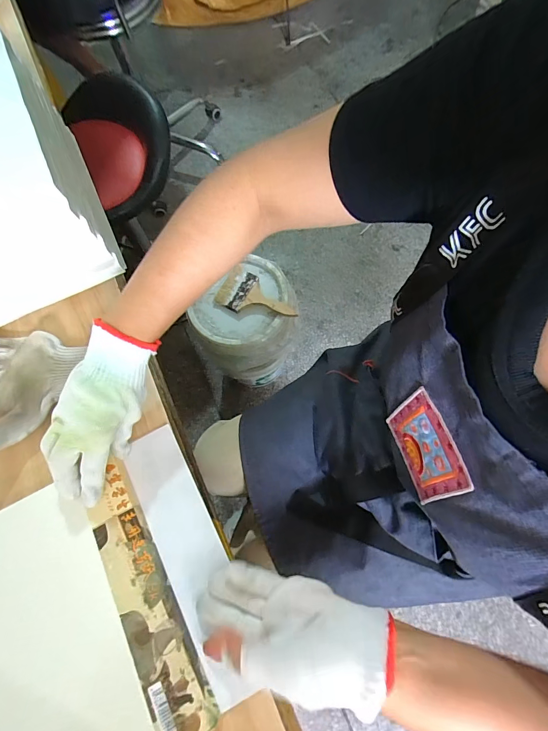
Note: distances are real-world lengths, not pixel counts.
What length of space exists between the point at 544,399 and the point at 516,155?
0.135 meters

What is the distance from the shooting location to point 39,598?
1.119 feet

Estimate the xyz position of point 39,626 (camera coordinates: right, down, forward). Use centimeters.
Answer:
(-22.5, 25.0, 33.3)

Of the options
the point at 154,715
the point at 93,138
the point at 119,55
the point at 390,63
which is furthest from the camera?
the point at 390,63

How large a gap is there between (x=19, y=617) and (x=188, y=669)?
17.3 centimetres

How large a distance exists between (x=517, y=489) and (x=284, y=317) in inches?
25.12

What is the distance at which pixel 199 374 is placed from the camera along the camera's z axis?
1.273 metres

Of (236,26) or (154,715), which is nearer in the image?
(154,715)

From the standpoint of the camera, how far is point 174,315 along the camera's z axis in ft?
1.114

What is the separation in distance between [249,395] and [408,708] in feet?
3.315

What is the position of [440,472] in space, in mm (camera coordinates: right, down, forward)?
(132, 85, 276)

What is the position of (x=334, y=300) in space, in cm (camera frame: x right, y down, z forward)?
(23.1, -24.8, 132.7)

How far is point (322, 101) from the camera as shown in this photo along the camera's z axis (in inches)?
64.38

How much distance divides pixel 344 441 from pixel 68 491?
0.319 metres

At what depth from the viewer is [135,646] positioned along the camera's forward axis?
0.315 m

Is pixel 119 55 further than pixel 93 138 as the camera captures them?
Yes

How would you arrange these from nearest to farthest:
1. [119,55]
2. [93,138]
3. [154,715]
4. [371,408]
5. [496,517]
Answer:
[496,517]
[154,715]
[371,408]
[93,138]
[119,55]

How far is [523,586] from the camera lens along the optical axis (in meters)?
0.227

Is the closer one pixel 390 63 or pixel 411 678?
pixel 411 678

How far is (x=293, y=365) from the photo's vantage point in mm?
1242

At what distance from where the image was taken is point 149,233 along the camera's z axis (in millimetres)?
1455

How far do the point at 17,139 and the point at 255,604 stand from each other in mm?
634

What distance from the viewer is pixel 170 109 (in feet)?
5.849
